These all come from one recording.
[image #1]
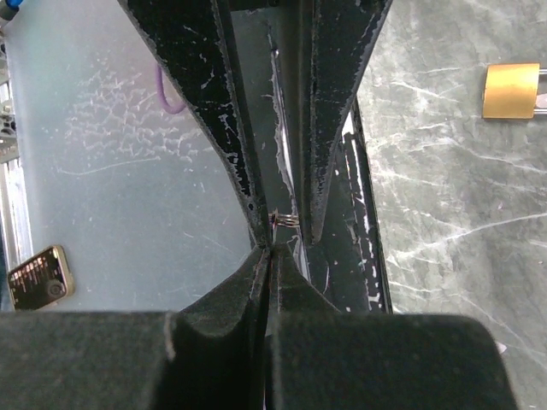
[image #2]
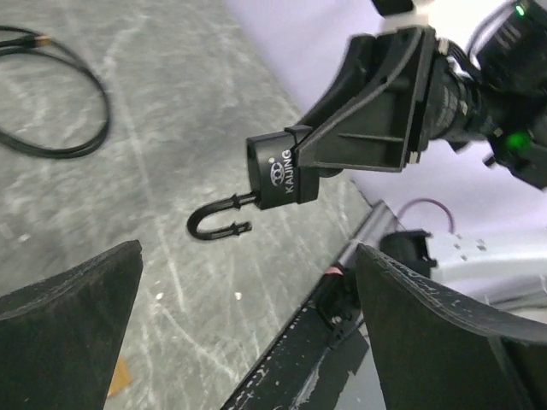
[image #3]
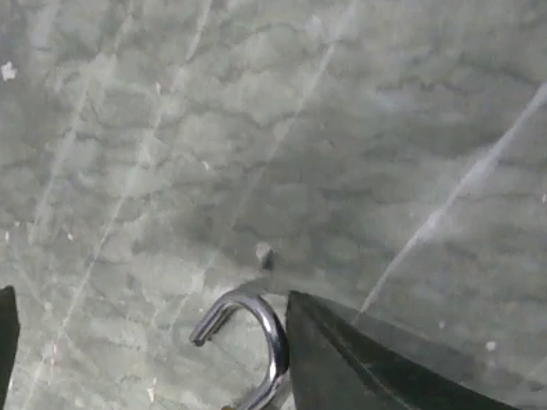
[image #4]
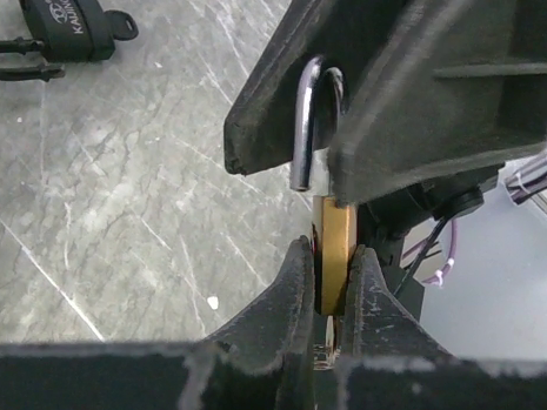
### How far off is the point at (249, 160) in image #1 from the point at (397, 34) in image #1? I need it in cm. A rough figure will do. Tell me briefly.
Roughly 25cm.

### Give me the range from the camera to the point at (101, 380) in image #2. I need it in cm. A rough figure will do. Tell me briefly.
It's 11cm away.

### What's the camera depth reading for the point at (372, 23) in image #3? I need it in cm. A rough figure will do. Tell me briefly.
13cm or so.

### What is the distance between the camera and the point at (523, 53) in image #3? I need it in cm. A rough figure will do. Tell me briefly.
Depth: 12cm.

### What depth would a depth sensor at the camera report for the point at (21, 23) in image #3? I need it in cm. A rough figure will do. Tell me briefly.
19cm or so.

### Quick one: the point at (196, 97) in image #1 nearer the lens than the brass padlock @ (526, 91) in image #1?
Yes

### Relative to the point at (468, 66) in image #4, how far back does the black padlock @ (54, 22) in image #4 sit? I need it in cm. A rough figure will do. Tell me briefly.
The black padlock @ (54, 22) in image #4 is 28cm farther back.

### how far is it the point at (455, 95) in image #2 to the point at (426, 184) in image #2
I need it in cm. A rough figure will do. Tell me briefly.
~52cm

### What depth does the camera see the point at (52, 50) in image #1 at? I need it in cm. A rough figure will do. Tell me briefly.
It's about 51cm away.

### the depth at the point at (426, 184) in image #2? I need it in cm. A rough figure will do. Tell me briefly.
About 78cm from the camera.

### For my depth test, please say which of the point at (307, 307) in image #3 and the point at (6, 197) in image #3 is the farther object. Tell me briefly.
The farther one is the point at (6, 197) in image #3.

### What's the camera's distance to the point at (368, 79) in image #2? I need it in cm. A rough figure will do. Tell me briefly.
Roughly 30cm.

